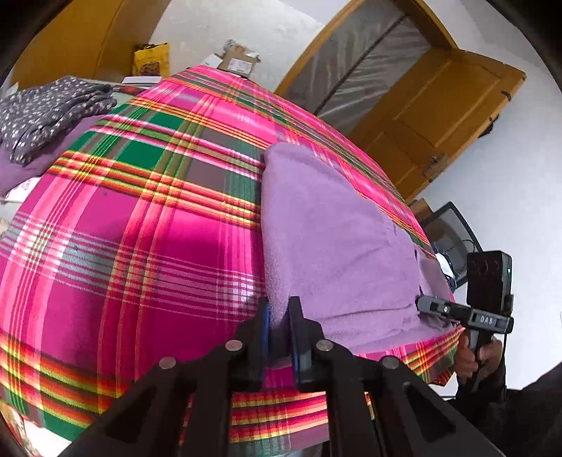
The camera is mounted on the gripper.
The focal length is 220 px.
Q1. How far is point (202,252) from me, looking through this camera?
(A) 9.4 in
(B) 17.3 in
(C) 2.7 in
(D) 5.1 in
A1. (D) 5.1 in

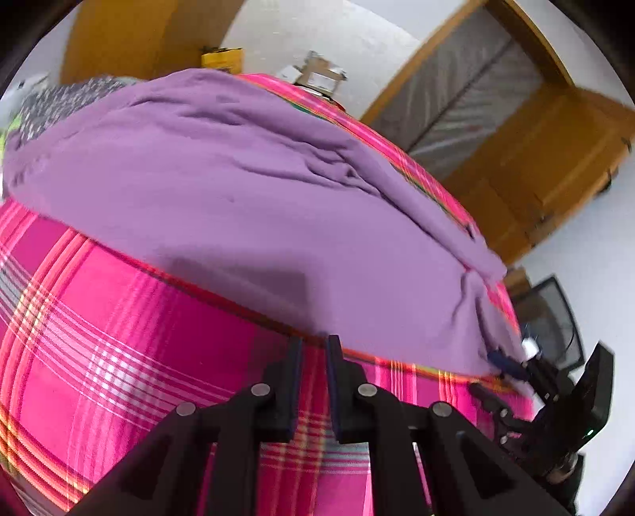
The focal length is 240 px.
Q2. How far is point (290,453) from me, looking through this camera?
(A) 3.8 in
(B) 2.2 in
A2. (A) 3.8 in

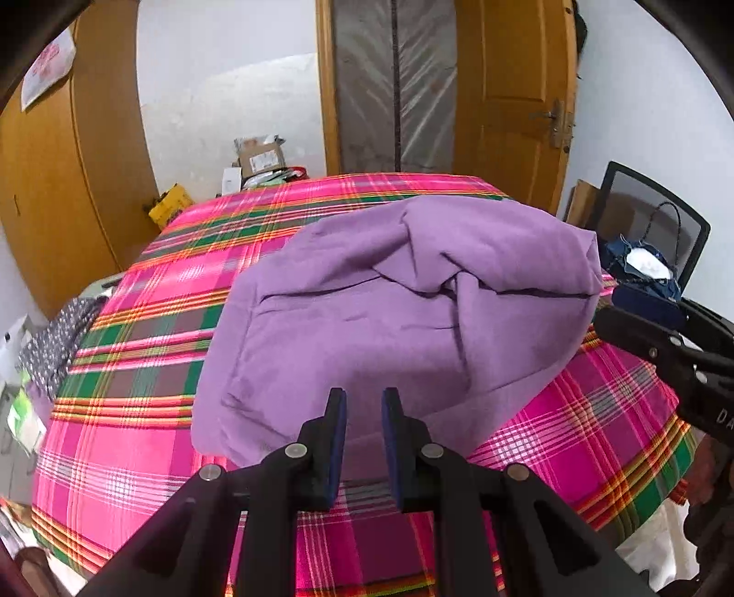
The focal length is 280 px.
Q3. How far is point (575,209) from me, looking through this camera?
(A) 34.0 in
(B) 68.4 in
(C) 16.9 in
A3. (A) 34.0 in

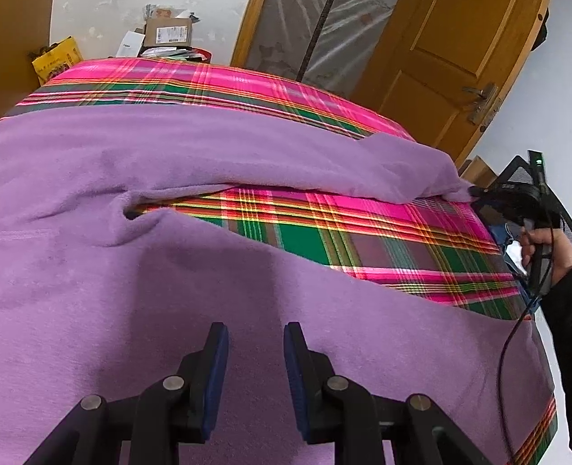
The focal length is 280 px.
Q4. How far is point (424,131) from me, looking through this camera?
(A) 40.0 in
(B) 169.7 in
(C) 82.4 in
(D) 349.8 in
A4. (A) 40.0 in

